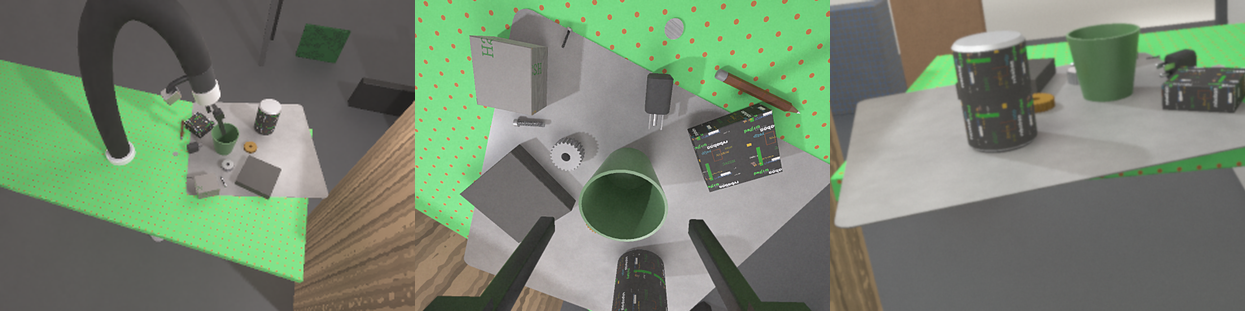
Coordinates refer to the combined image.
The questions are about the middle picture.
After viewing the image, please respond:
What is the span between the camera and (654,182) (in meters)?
0.208

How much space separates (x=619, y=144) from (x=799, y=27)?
0.689 feet

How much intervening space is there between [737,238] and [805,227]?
1370 millimetres

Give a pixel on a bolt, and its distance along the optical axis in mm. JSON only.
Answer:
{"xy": [528, 123], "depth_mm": 271}

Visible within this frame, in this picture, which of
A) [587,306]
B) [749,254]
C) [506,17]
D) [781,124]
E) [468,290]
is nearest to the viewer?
[506,17]

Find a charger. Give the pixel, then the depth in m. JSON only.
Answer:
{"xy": [658, 96], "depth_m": 0.218}

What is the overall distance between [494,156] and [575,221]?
145mm

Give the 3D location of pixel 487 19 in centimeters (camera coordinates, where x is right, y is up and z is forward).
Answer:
(-13.8, 13.9, 23.3)

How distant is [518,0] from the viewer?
0.731 feet

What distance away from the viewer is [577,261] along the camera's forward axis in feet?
1.246

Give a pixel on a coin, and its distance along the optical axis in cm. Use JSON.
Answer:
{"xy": [674, 28], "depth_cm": 22.0}

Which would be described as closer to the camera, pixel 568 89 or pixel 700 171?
pixel 568 89

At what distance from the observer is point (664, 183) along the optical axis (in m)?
0.299

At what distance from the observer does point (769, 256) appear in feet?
4.745

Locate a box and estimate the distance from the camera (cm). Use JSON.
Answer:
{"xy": [736, 147], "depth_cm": 23.7}

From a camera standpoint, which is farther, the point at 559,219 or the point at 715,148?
the point at 559,219

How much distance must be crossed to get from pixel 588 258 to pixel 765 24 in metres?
0.384

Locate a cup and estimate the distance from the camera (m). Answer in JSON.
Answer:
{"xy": [624, 198], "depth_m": 0.290}

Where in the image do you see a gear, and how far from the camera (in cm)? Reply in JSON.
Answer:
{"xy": [563, 157], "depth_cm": 28.1}

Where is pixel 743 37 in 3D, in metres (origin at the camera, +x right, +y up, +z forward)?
(0.117, 0.114, 0.220)

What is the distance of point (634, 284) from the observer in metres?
0.299

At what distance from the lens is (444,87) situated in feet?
0.880

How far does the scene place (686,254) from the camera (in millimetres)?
351
